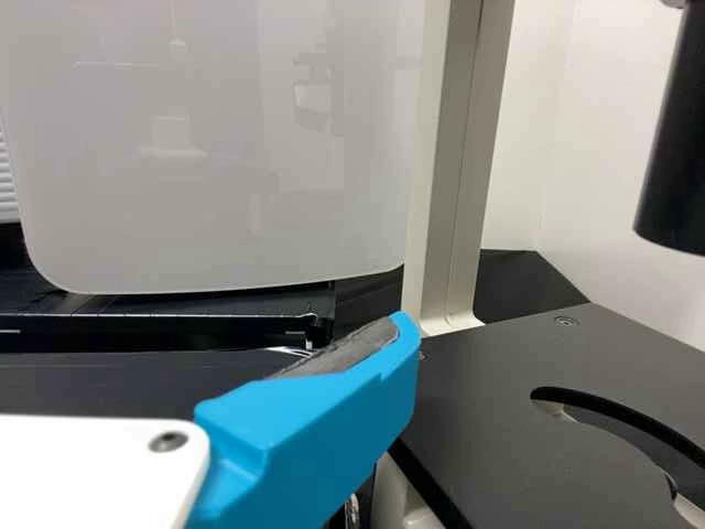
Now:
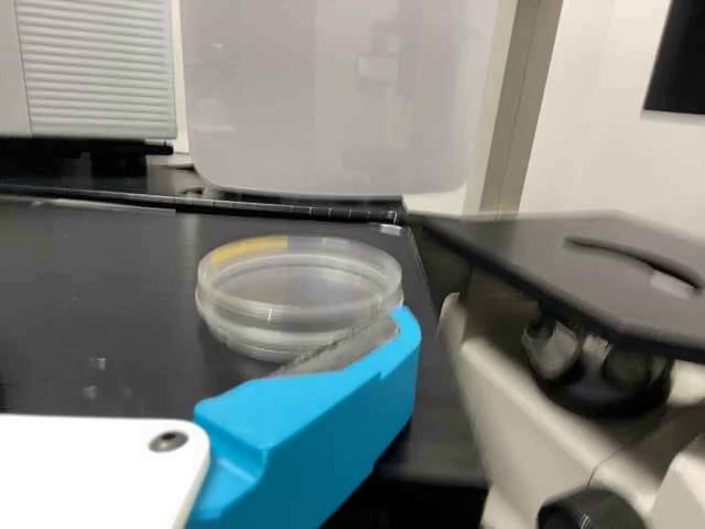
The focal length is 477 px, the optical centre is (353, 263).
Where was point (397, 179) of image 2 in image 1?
[319, 260]
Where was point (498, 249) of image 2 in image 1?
[436, 438]
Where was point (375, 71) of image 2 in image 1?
[274, 133]
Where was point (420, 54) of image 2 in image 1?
[331, 109]
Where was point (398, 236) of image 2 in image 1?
hidden
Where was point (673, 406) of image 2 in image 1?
out of view
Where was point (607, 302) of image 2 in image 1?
out of view
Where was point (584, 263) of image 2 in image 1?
[566, 465]
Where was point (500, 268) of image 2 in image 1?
[437, 495]
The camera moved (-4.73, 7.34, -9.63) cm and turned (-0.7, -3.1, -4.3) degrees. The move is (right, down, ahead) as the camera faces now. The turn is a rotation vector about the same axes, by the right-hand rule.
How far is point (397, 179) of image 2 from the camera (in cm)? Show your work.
Match in image 1: (319, 260)
Lens distortion: small
Corrected for the turn = (319, 260) rotated by (0.7, 3.1, 4.3) degrees = (345, 253)
Parallax in y = 253 - 179 = 74 px
Pixels from centre = 253 - 263 = -10 px
Depth = (focal length * move down - pixels from centre * move ahead) / parallax = (477 * 7.34 - (-10) * (-9.63)) / 74 = (3501.18 - 96.3) / 74 = 3404.88 / 74 = 46.0 cm
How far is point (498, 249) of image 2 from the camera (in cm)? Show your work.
Match in image 1: (436, 438)
Lens distortion: small
Corrected for the turn = (436, 438) rotated by (0.7, 3.1, 4.3) degrees = (449, 440)
Parallax in y = 440 - 249 = 191 px
Pixels from centre = 440 - 263 = 177 px
Depth = (focal length * move down - pixels from centre * move ahead) / parallax = (477 * 7.34 - 177 * (-9.63)) / 191 = (3501.18 - (-1704.51)) / 191 = 5205.69 / 191 = 27.3 cm
